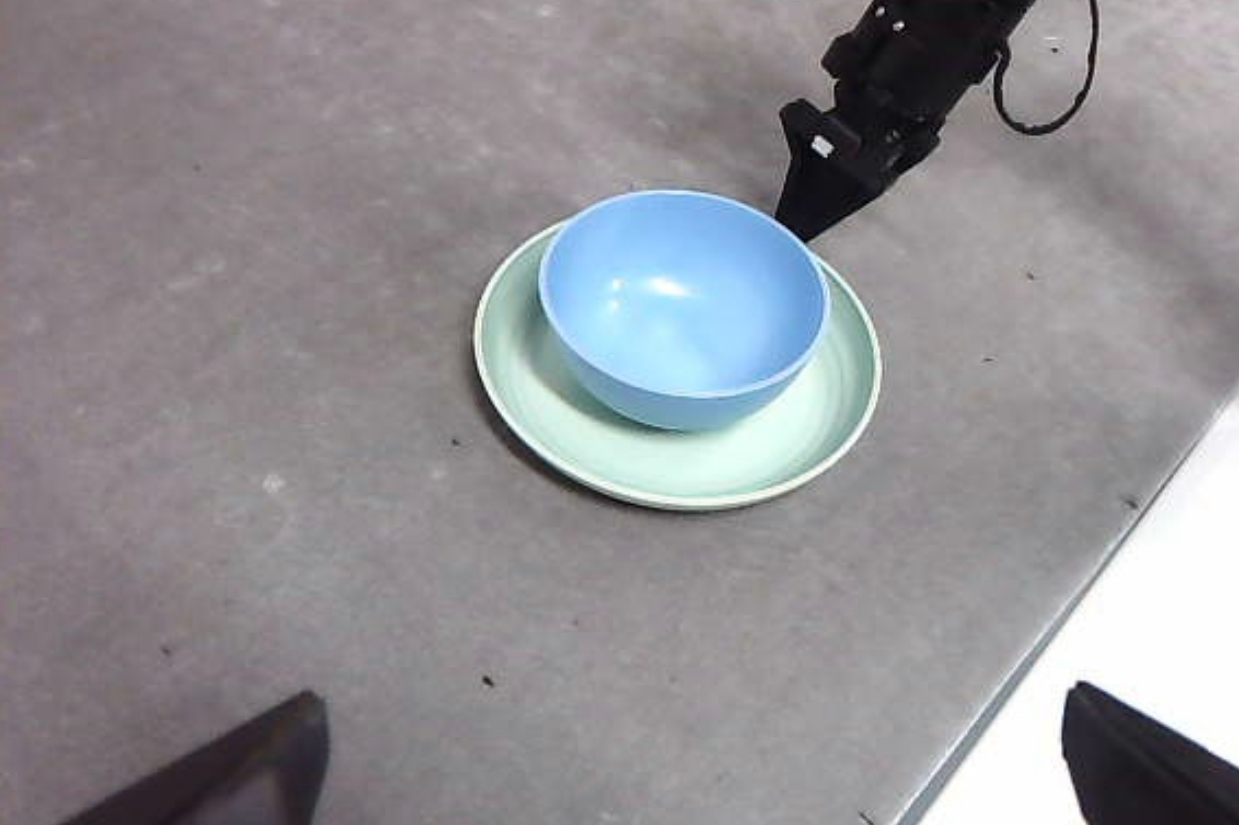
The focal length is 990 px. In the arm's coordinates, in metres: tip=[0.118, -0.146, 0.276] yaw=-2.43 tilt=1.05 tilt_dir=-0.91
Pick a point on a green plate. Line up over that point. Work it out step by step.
Green plate: pixel (826, 399)
Where the gripper would land: below the picture
Gap right in the picture ≈ 0.086 m
Gap up in the picture ≈ 0.291 m
Picture right, in the arm's axes = (cos(yaw), sin(yaw)) = (cos(-2.43), sin(-2.43)) = (-0.757, -0.653)
Picture up, in the arm's axes = (-sin(yaw), cos(yaw)) = (0.653, -0.757)
Move = gap right · picture right + gap up · picture up = 0.086 · (-0.757, -0.653) + 0.291 · (0.653, -0.757) = (0.125, -0.276) m
Goal = tip + move = (0.118, -0.146) + (0.125, -0.276) = (0.243, -0.422) m
Distance to move = √(0.125² + (-0.276)²) = 0.303 m
Lined up before the move (within 0.02 m)? 0.303 ≥ 0.02, so no
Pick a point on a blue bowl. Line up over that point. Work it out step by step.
Blue bowl: pixel (679, 307)
Where the gripper would land: below the picture
Gap right in the picture ≈ 0.011 m
Gap up in the picture ≈ 0.345 m
Picture right, in the arm's axes = (cos(yaw), sin(yaw)) = (cos(-2.43), sin(-2.43)) = (-0.757, -0.653)
Picture up, in the arm's axes = (-sin(yaw), cos(yaw)) = (0.653, -0.757)
Move = gap right · picture right + gap up · picture up = 0.011 · (-0.757, -0.653) + 0.345 · (0.653, -0.757) = (0.217, -0.268) m
Goal = tip + move = (0.118, -0.146) + (0.217, -0.268) = (0.335, -0.414) m
Distance to move = √(0.217² + (-0.268)²) = 0.345 m
Lined up before the move (within 0.02 m)? 0.345 ≥ 0.02, so no
